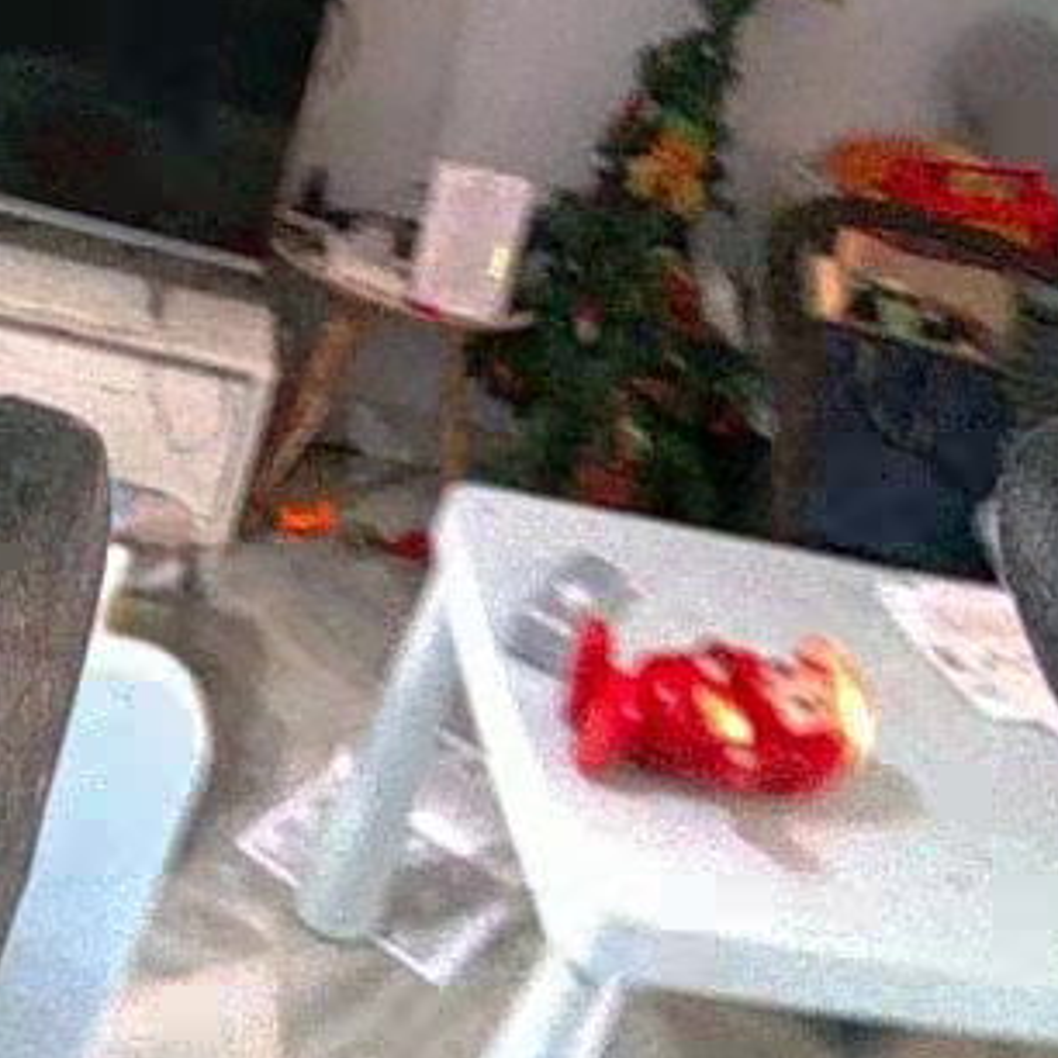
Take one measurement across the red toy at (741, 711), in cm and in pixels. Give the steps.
Actual size: about 17.7 cm
Edge pixels: (568, 695), (871, 723)
Size in the image = sqrt((871 - 568)^2 + (723 - 695)^2) = 304 px
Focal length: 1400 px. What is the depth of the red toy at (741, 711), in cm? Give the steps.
Depth = focal length * actual size / size in the image = 1400 * 17.7 / 304 = 81.5 cm
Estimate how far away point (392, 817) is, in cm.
119.0
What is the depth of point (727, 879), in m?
0.748
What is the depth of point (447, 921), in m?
1.293
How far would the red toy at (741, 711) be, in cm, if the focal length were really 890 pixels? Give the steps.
Depth = focal length * actual size / size in the image = 890 * 17.7 / 304 = 51.8 cm
